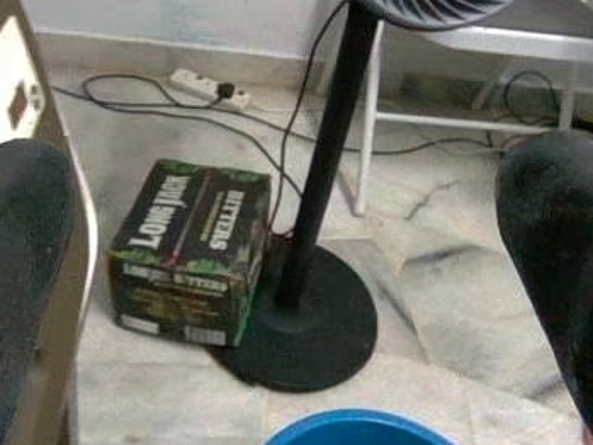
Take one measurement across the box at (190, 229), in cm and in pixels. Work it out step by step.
Real size ≈ 25.1 cm
Edges: (169, 335), (203, 166)
Size in pixels = √((203 - 169)² + (335 - 166)²) = 172 px
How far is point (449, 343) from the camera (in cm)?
105.6
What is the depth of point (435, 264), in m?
1.19
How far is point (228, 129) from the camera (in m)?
1.39
